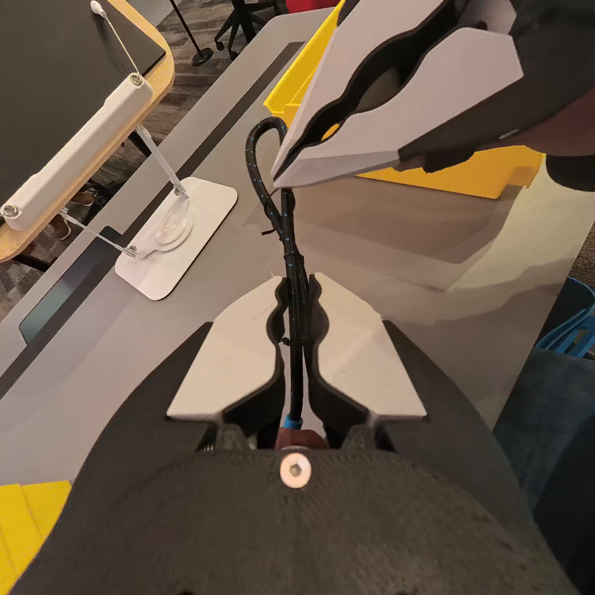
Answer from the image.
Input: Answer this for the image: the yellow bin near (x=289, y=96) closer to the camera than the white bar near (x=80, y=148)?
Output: Nope
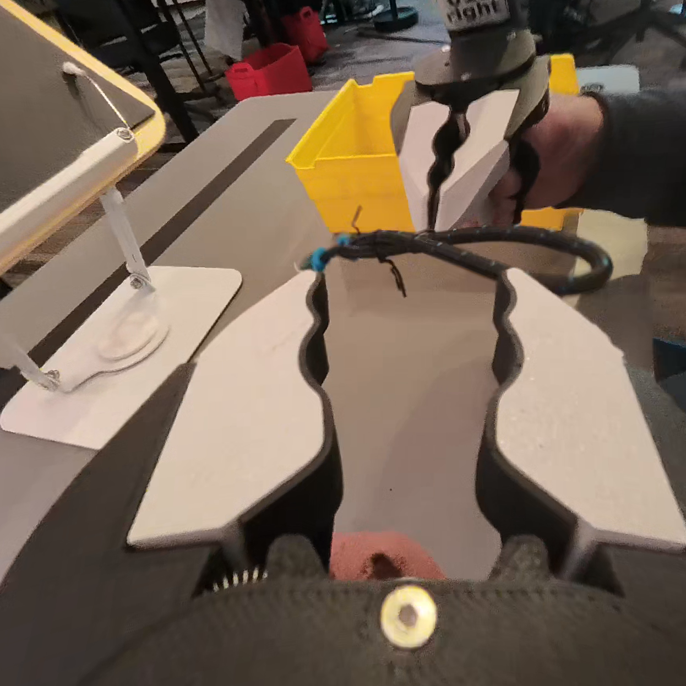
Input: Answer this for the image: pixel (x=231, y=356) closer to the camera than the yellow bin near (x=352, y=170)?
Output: Yep
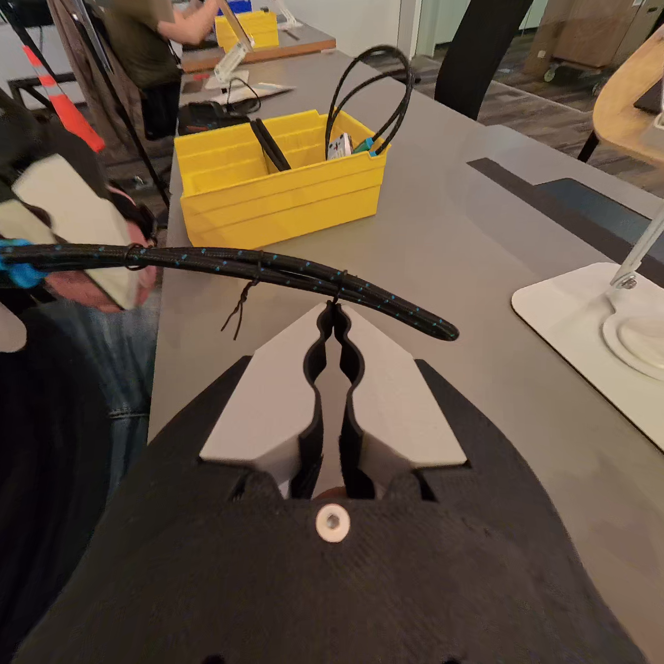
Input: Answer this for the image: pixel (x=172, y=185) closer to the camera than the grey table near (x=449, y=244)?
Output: Nope
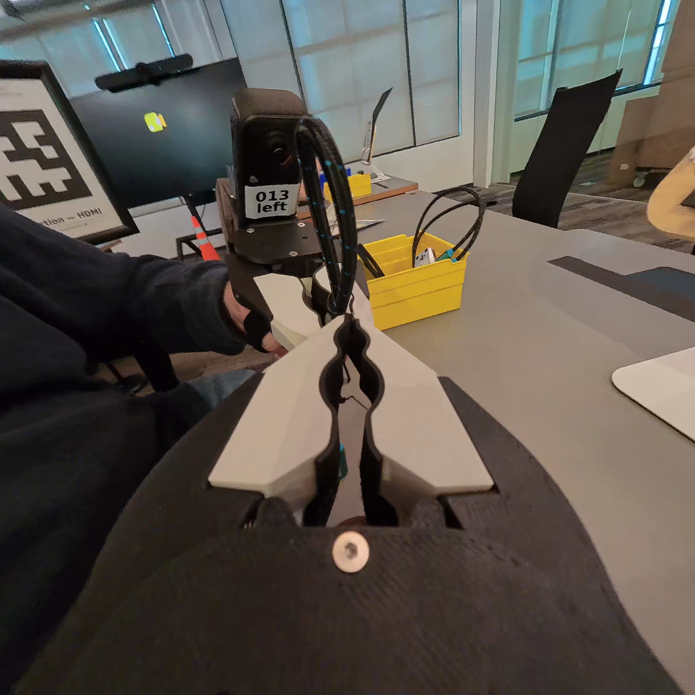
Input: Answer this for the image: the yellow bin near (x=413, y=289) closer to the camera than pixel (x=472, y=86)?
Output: Yep
